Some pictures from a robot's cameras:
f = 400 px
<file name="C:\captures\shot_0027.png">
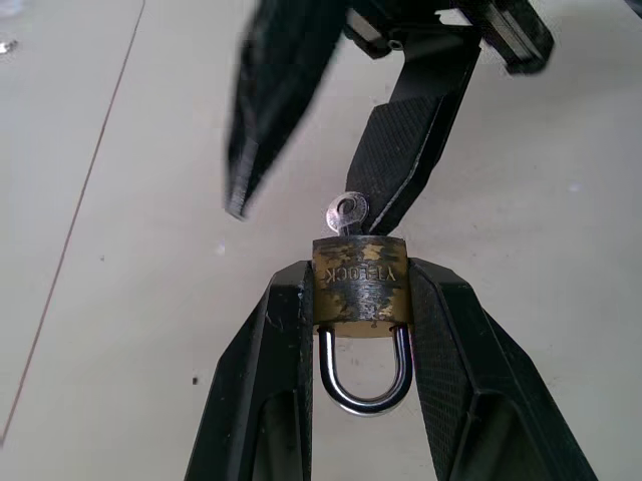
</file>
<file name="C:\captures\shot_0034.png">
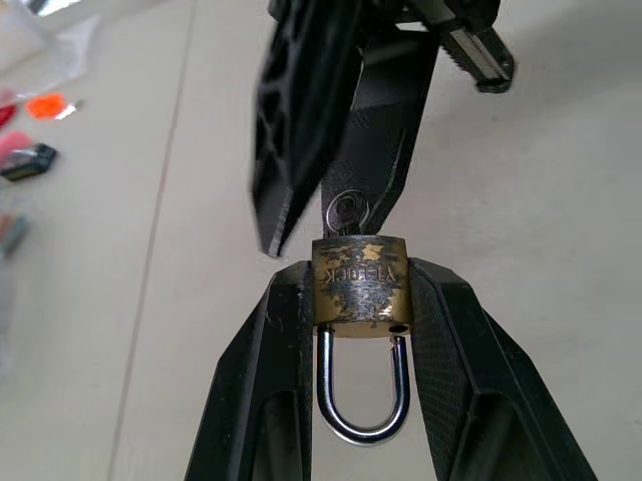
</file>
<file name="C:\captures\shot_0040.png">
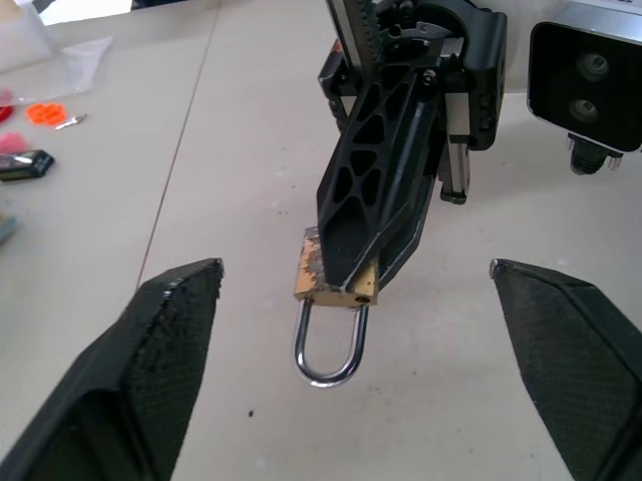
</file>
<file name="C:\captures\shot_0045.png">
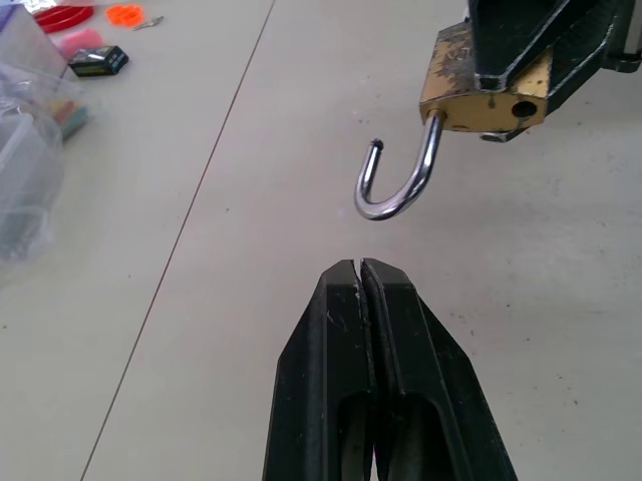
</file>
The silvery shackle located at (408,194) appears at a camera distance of 10cm.
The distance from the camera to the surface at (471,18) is 9cm.
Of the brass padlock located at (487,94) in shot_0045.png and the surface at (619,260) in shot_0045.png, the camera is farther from the surface at (619,260) in shot_0045.png.
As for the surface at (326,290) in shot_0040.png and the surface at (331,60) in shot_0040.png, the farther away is the surface at (331,60) in shot_0040.png.
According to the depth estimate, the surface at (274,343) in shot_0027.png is 7cm from the camera.
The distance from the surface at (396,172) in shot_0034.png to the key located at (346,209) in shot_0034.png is 2cm.
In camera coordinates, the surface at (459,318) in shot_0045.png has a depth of 18cm.
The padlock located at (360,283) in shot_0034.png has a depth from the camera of 9cm.
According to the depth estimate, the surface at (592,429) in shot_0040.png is 7cm from the camera.
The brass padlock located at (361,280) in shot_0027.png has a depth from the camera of 9cm.
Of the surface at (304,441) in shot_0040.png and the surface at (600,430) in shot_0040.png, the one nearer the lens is the surface at (600,430) in shot_0040.png.
